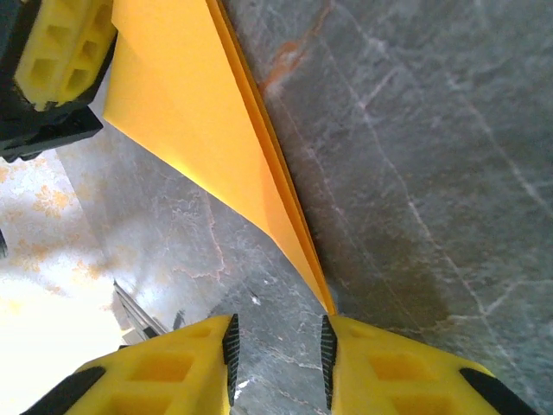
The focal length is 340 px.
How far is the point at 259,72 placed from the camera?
82 millimetres

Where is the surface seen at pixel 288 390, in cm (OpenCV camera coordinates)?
(0.4, 8.4, 15.1)

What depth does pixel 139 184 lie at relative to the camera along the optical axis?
0.685 feet

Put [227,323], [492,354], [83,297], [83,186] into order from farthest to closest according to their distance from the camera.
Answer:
[83,297]
[83,186]
[227,323]
[492,354]

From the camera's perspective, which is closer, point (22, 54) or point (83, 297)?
point (22, 54)

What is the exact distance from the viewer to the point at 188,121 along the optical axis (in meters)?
0.110

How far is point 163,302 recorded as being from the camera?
0.991ft

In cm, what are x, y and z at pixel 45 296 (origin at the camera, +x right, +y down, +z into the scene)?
(-40.1, 15.6, 57.1)

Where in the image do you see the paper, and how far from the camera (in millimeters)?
(190, 113), 106 millimeters

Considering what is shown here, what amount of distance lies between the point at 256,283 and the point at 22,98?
9.8cm

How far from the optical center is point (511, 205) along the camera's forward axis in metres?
0.050

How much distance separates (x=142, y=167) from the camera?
0.624 ft

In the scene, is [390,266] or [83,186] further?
[83,186]

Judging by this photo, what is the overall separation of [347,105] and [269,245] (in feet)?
0.193

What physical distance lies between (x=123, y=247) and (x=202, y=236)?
248mm

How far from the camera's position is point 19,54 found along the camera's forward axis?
3.62 inches

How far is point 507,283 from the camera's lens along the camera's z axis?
0.181 feet

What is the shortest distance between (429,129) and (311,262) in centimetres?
4.8
